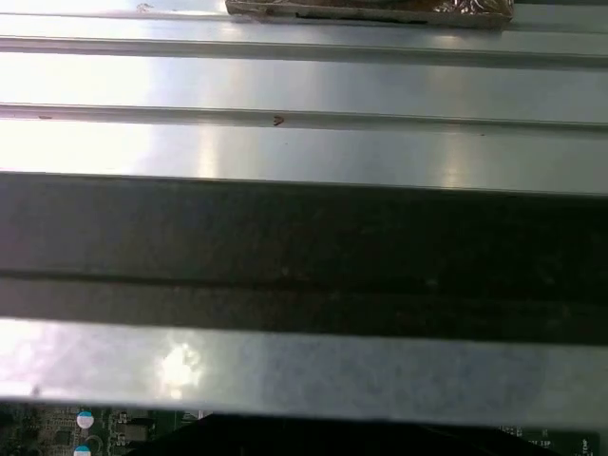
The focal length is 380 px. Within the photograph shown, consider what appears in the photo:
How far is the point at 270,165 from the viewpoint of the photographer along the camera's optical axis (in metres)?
0.21

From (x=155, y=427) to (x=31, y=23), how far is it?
0.770 ft

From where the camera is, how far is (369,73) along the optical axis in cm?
21.6

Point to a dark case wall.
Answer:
(304, 247)

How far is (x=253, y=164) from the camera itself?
0.21m

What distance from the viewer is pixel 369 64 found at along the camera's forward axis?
216mm

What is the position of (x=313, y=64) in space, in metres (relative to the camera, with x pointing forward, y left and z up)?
(0.216, -0.007, 0.097)

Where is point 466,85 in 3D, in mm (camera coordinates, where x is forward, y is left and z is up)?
(215, -95, 84)

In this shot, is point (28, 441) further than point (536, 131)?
No

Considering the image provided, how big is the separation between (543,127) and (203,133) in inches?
7.68

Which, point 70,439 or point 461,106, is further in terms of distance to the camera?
point 461,106

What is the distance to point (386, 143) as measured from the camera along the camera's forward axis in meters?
0.21

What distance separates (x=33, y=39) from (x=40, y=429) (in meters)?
0.21

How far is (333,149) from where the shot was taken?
21.4 cm

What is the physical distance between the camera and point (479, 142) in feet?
0.70

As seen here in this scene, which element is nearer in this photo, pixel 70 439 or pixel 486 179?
pixel 70 439

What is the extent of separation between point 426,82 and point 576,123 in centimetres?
8.8

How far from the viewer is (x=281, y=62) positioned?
216 millimetres
